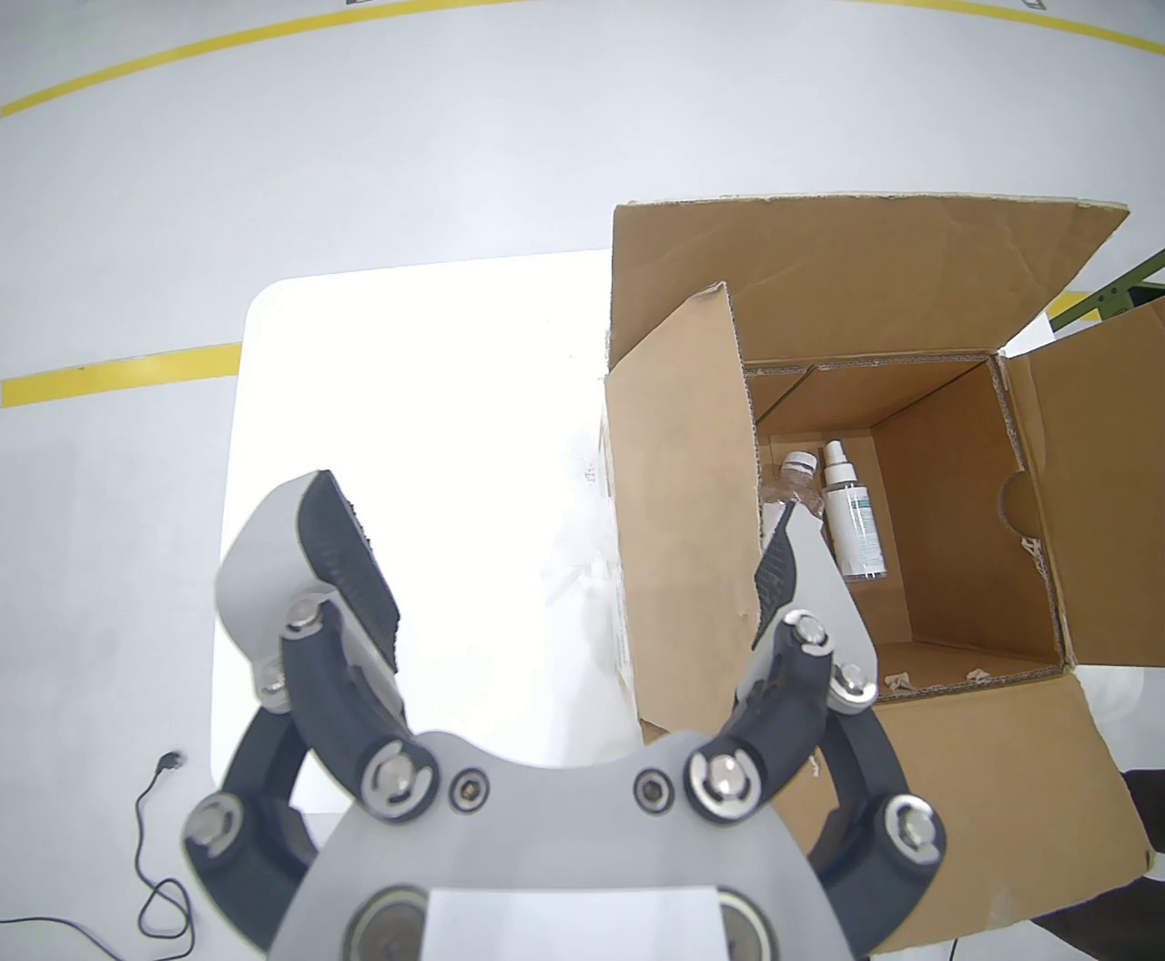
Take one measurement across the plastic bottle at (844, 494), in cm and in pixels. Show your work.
Real size ≈ 13.7 cm
Edges: (832, 441), (864, 579)
Apparent size = √((864 − 832)² + (579 − 441)²) = 142 px
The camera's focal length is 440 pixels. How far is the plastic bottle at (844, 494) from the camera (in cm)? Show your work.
Depth = focal length × real size / apparent size = 440 × 13.7 / 142 = 42.5 cm
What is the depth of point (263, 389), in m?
0.49
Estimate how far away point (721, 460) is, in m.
0.20
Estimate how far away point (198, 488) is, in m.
1.11
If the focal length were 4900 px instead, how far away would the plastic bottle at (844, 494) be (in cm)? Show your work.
Depth = focal length × real size / apparent size = 4900 × 13.7 / 142 = 472.7 cm
